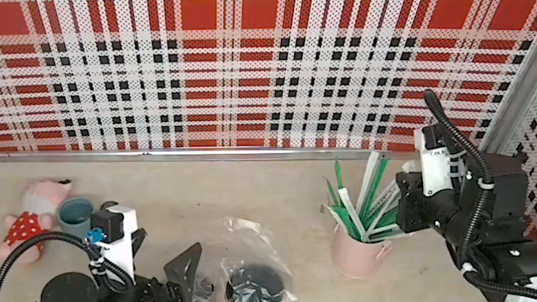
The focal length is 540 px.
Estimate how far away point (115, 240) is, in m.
0.600
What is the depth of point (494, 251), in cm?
58.0
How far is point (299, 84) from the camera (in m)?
1.158
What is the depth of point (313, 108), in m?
1.208
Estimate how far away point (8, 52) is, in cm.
106.2
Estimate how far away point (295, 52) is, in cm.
108.5
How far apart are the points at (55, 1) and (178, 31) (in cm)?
23.4
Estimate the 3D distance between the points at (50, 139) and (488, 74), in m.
0.971
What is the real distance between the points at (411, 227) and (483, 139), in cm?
64.7
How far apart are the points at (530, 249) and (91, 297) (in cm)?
46.8
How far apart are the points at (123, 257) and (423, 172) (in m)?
0.403
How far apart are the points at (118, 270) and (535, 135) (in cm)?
95.3
